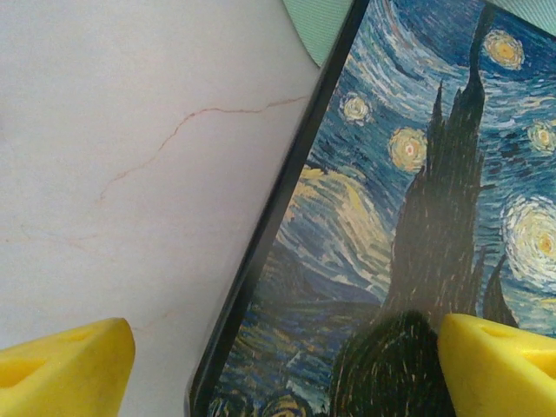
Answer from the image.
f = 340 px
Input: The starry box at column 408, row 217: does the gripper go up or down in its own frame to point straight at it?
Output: up
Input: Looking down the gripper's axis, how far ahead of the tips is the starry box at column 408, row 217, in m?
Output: 0.022
